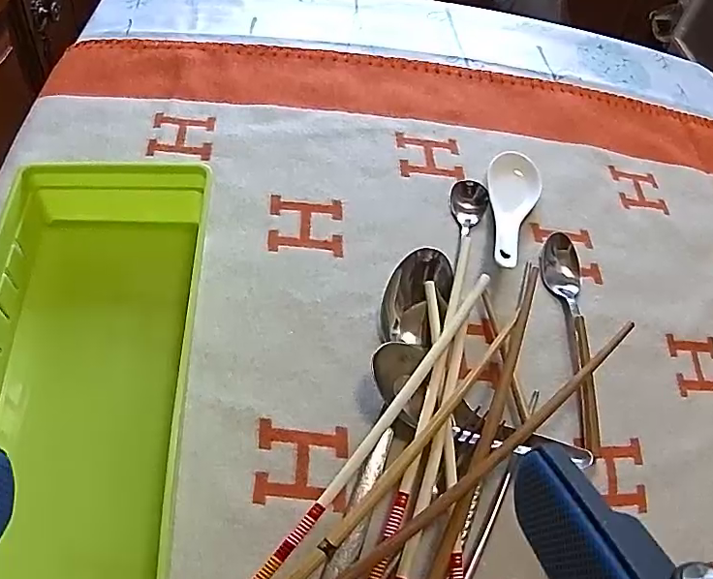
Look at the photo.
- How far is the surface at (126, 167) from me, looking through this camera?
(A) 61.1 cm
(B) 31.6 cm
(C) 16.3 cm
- (B) 31.6 cm
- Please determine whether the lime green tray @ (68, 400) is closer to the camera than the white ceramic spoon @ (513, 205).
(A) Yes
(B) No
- (A) Yes
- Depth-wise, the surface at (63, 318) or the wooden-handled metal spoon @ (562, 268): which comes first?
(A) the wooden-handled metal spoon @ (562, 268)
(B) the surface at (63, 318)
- (B) the surface at (63, 318)
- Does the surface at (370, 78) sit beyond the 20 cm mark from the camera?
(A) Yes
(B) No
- (A) Yes
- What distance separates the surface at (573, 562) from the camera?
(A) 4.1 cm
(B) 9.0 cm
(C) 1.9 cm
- (B) 9.0 cm
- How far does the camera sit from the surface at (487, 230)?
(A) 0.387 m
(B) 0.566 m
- (A) 0.387 m
